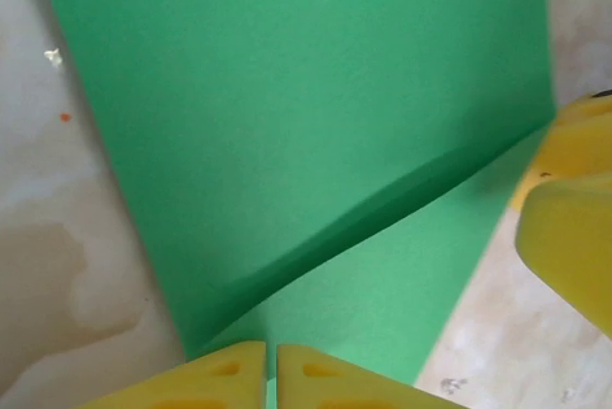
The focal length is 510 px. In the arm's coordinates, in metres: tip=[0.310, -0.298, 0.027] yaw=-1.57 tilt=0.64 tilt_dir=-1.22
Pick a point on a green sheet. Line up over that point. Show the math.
Green sheet: at (307, 43)
Spot straight below the gripper: (236, 335)
Error right in the image ~ 0.016 m
Error up in the image ~ 0.058 m
Image right, in the arm's axes = (cos(yaw), sin(yaw)) = (cos(-1.57), sin(-1.57)) = (0.001, -1.000)
Image up, in the arm's axes = (-sin(yaw), cos(yaw)) = (1.000, 0.001)
Move = error right * image right + error up * image up = 0.016 * (0.001, -1.000) + 0.058 * (1.000, 0.001) = (0.058, -0.016) m
Goal = tip + move = (0.310, -0.298) + (0.058, -0.016) = (0.368, -0.314) m
Distance to move = sqrt(0.058**2 + (-0.016)**2) = 0.060 m
Already lined up (within 0.02 m)? 0.060 >= 0.02, so no
